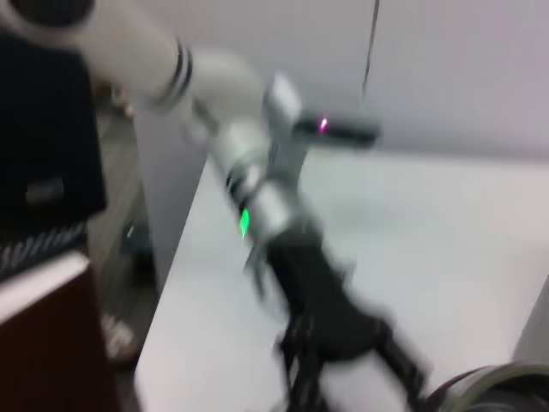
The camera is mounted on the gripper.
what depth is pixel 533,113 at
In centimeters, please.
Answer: 75.2
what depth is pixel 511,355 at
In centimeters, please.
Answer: 53.5
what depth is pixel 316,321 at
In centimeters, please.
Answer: 37.3
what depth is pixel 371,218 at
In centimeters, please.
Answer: 69.5
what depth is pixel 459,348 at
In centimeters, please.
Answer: 54.1
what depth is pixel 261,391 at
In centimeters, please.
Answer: 49.5
